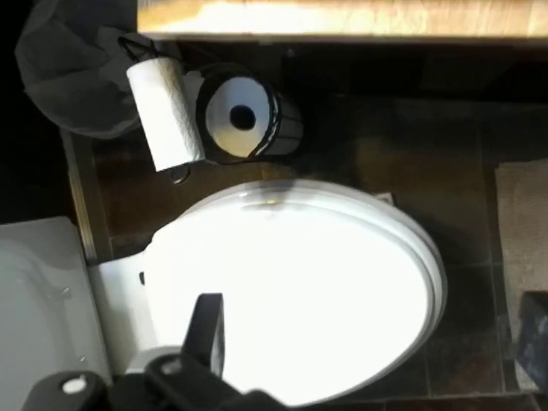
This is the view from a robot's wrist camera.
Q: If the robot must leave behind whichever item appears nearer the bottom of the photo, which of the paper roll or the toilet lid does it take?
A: the paper roll
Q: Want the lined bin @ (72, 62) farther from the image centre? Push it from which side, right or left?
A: right
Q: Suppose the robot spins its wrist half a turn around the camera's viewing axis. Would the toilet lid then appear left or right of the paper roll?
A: left
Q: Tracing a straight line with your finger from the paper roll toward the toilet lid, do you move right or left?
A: right
